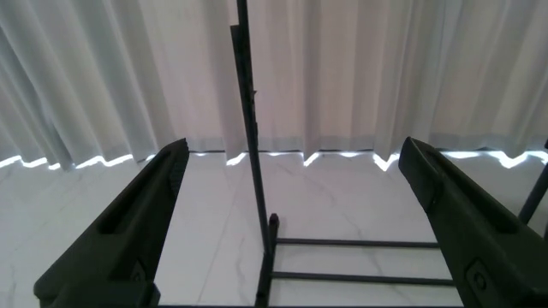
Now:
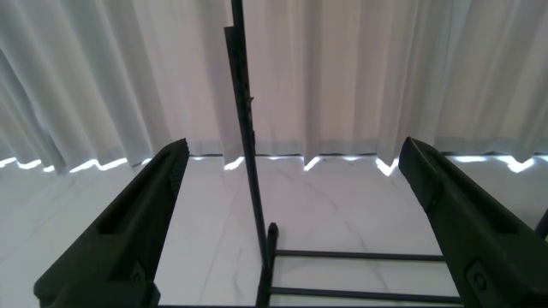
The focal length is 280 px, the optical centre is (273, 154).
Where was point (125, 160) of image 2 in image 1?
[130, 156]
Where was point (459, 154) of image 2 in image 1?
[453, 150]
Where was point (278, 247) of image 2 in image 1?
[279, 236]
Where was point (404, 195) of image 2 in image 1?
[400, 188]
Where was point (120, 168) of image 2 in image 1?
[125, 163]
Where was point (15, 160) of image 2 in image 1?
[20, 159]
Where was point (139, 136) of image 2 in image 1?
[144, 133]
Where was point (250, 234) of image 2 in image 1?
[252, 225]
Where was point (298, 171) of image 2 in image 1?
[298, 166]
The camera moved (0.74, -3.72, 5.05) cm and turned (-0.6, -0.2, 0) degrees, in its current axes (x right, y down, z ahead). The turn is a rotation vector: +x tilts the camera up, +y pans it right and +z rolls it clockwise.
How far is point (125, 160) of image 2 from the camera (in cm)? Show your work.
Match in image 1: (130, 156)
Lens distortion: small
With the camera's turn undone = (130, 156) rotated by (0.6, 0.2, 0) degrees = (131, 153)
Parallax in y = 153 - 160 = -7 px, too small to triangulate
Depth ≈ 158.5 cm
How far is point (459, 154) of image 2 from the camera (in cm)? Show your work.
Match in image 1: (453, 150)
Lens distortion: small
With the camera's turn undone = (453, 150) rotated by (0.6, 0.2, 0) degrees = (454, 147)
Parallax in y = 147 - 154 = -7 px, too small to triangulate
Depth ≈ 141.4 cm
